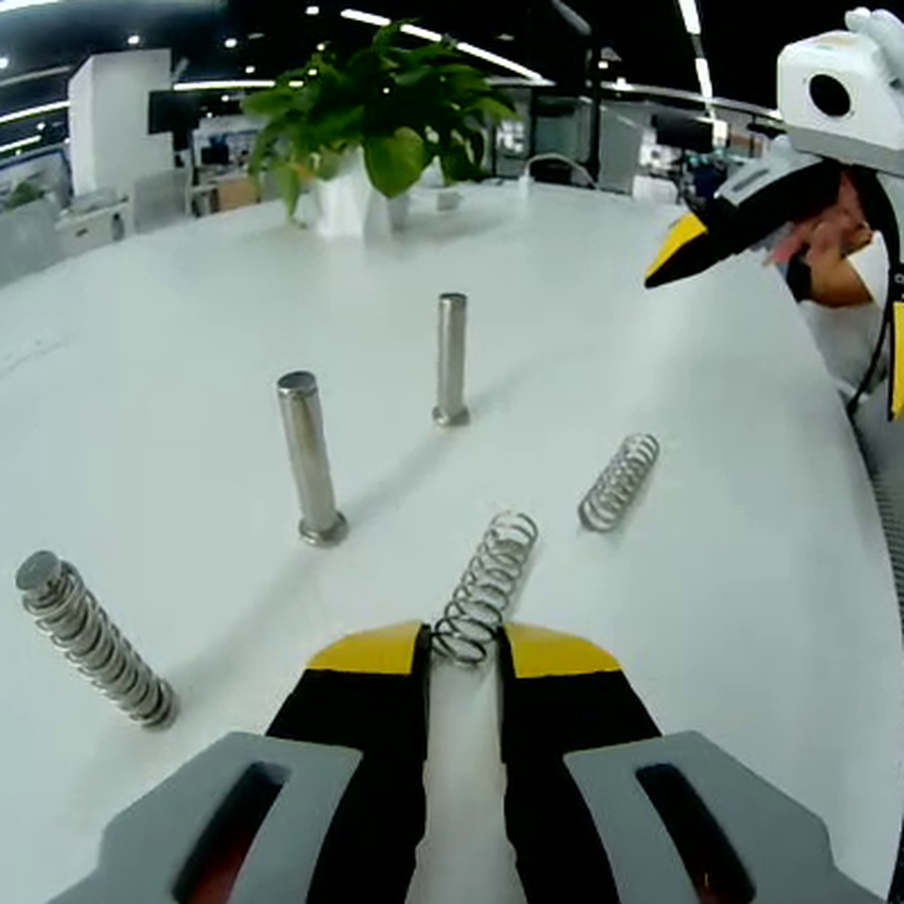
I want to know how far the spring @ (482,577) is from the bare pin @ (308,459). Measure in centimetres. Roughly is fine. 6
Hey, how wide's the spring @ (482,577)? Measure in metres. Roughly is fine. 0.02
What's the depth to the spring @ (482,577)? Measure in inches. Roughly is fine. 6
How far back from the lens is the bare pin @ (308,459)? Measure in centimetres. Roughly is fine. 14
